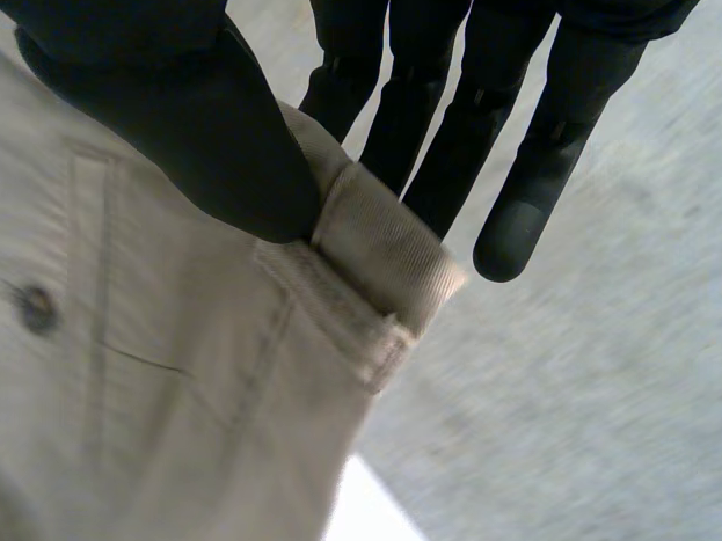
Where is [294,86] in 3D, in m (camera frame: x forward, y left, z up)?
(0.746, 0.109, 0.303)

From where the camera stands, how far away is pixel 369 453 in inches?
28.48

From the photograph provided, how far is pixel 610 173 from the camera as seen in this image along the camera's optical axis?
63.1cm

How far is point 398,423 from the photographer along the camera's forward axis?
2.332ft

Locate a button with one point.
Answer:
(38,307)

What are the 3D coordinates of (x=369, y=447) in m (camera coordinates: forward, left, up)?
(0.723, -0.013, -0.280)

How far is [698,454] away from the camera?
1.996ft

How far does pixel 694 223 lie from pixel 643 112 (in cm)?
16.4

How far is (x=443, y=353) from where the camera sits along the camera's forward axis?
2.270 ft

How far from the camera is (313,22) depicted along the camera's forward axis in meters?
0.74

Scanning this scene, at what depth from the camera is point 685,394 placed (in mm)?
611

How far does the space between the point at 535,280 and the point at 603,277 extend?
0.09 m

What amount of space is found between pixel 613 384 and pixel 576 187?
280 millimetres

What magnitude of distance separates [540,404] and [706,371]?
21.7 cm

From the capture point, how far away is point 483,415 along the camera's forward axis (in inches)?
26.70
